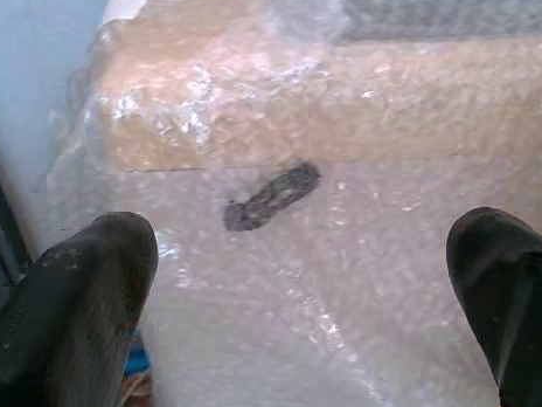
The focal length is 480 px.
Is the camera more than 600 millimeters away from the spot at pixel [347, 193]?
No.
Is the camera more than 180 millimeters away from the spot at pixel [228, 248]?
Yes.
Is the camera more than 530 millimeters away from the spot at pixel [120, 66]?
No.
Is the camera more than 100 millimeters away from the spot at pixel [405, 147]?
Yes.
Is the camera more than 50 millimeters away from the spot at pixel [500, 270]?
Yes.
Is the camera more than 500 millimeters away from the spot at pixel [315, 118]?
No.
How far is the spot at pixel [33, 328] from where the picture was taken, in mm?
60 millimeters.
